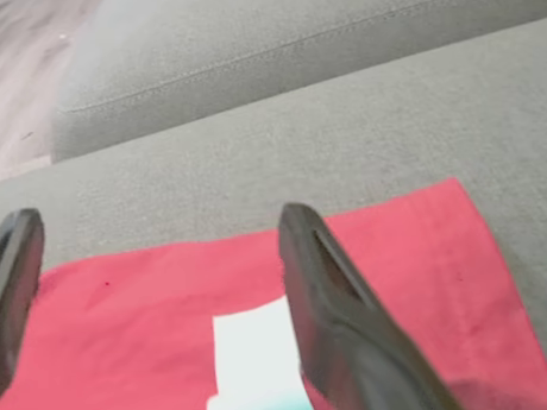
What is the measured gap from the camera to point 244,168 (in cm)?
31.2

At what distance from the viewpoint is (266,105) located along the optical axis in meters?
0.390

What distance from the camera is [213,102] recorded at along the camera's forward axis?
565 millimetres

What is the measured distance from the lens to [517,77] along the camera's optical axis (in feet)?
1.046

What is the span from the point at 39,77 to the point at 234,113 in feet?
5.253

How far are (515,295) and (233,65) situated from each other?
0.424 m

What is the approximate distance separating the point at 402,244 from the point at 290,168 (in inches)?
4.08

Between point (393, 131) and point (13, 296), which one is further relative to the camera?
point (393, 131)

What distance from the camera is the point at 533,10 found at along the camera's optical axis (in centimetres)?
54.1

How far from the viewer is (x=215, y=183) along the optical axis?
306 millimetres

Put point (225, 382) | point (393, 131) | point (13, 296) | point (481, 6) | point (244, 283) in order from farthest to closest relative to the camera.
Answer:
point (481, 6) > point (393, 131) > point (244, 283) > point (225, 382) > point (13, 296)

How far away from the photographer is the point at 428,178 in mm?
264

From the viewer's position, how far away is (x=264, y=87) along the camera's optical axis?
0.560 meters

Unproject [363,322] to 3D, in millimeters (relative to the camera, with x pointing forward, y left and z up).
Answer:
(84, -12, -16)

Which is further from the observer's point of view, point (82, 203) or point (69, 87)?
point (69, 87)

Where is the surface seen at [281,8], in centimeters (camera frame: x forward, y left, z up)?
(57.6, -0.7, 19.1)

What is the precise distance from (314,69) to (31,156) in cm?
98.6

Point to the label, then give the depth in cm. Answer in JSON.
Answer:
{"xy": [258, 382], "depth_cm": 16.5}
